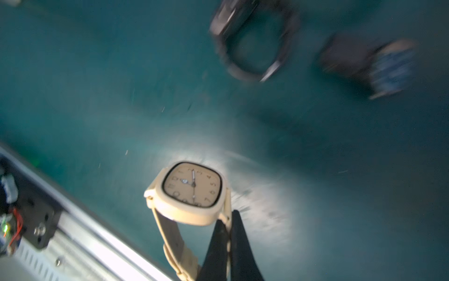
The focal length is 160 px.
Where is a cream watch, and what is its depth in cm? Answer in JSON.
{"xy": [187, 194], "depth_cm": 7.7}
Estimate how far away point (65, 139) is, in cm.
22.4
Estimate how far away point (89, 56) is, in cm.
21.4
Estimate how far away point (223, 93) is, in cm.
17.5
